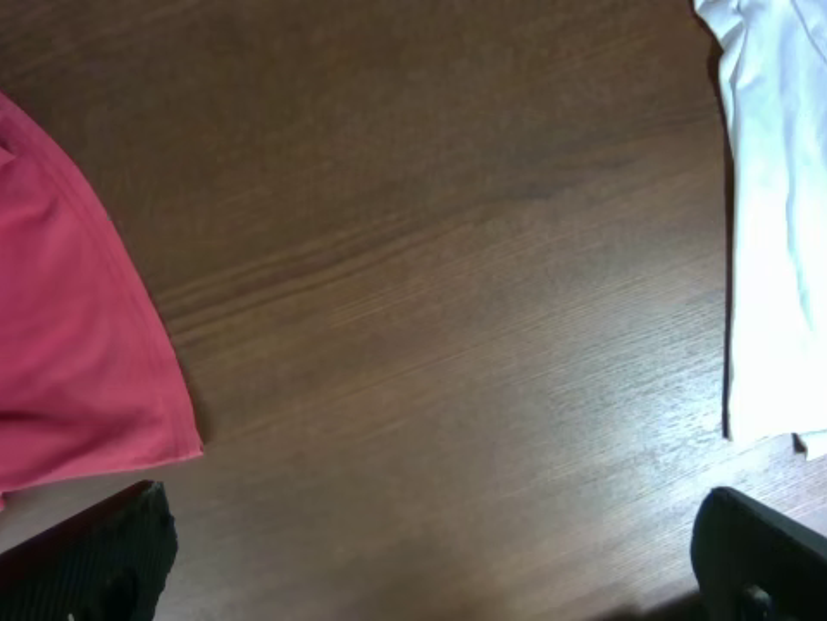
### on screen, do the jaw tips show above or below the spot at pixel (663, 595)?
Above

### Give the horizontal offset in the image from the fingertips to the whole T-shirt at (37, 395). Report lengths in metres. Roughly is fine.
0.24 m left

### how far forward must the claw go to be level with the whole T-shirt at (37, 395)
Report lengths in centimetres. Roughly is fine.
Roughly 21 cm

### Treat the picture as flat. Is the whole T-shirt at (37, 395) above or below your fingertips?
Above

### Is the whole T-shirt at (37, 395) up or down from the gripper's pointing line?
Down

